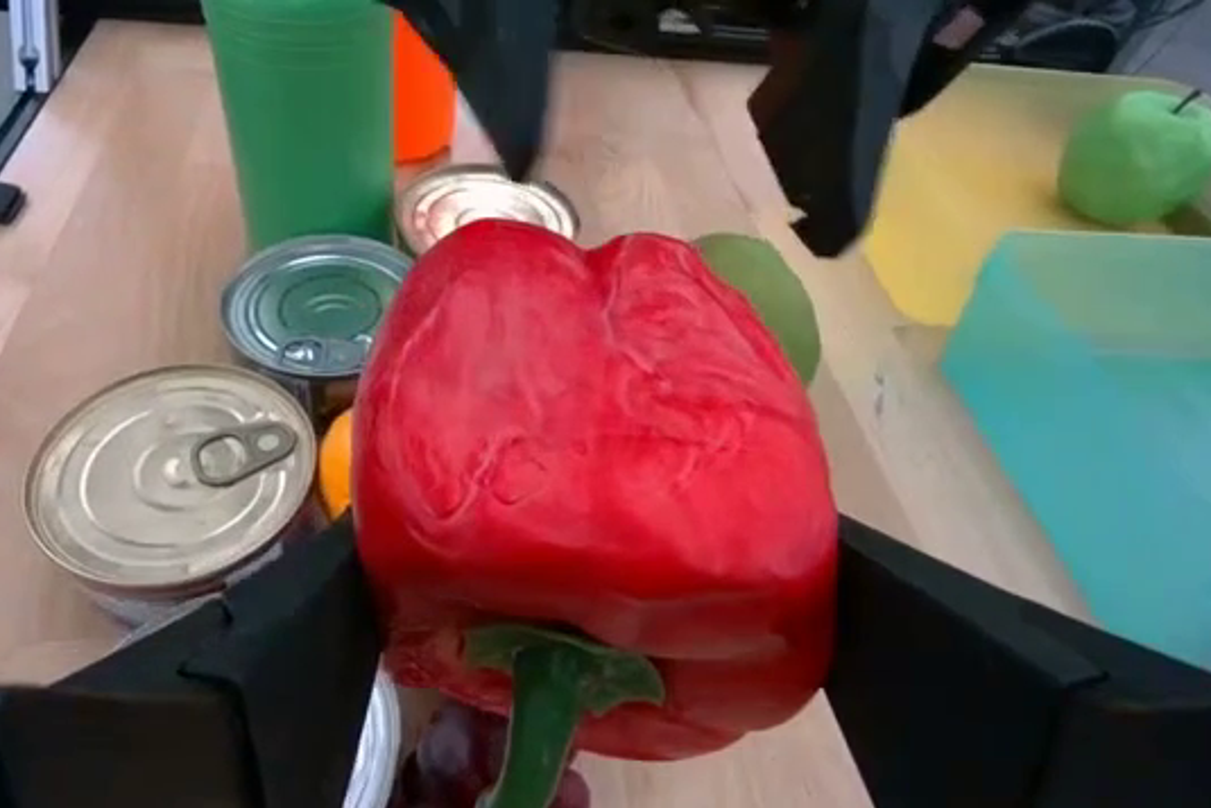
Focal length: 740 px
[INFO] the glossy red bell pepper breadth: 5.7 centimetres
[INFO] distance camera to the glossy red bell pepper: 8.2 centimetres
